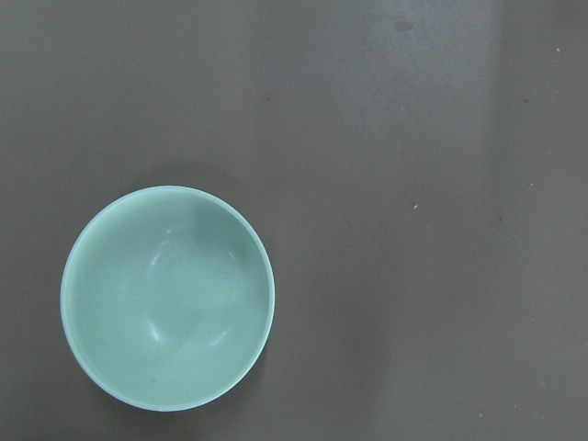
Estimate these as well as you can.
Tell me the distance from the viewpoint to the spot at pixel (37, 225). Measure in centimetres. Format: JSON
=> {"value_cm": 32.9}
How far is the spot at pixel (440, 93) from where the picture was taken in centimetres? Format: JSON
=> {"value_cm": 30.8}
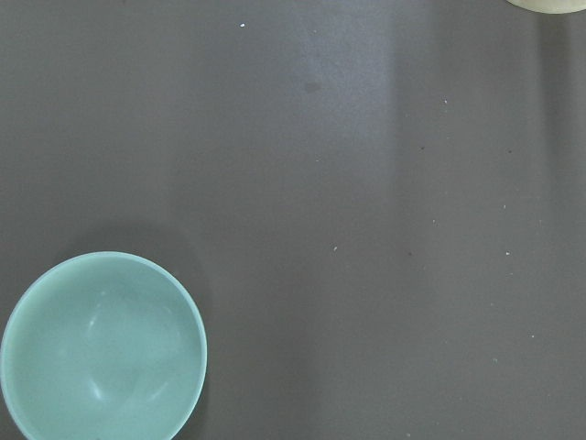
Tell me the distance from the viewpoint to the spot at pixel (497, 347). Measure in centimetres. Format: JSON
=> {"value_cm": 32.2}
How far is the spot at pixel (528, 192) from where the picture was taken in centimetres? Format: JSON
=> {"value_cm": 33.7}
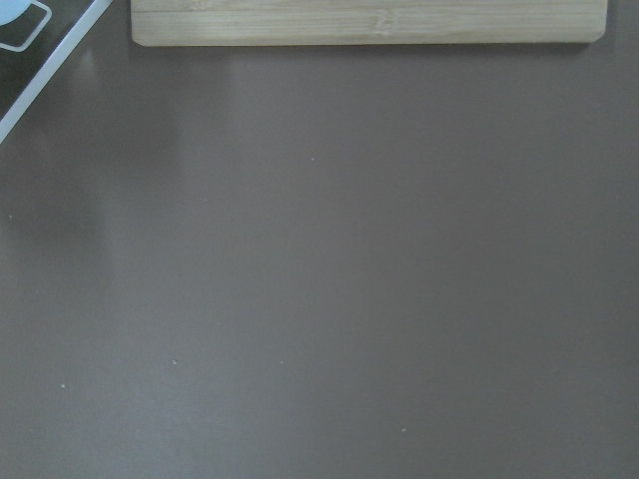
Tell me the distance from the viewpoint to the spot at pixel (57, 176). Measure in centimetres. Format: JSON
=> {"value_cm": 38.4}
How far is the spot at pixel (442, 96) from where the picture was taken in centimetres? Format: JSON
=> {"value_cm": 33.2}
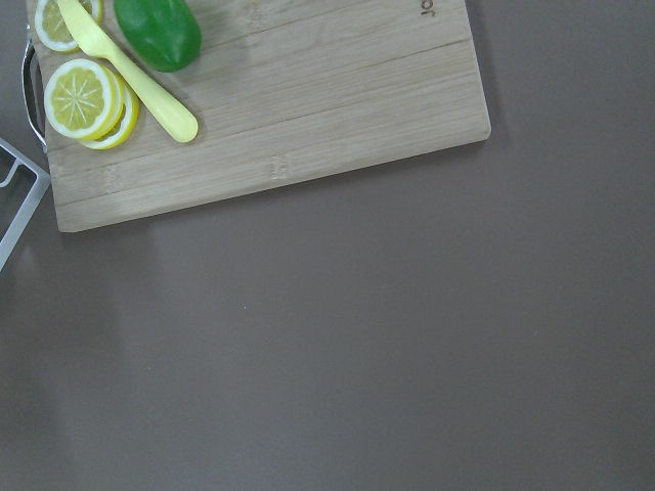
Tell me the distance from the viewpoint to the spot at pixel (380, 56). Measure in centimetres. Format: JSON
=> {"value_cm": 32.0}
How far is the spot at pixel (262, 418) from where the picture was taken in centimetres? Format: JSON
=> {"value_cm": 34.9}
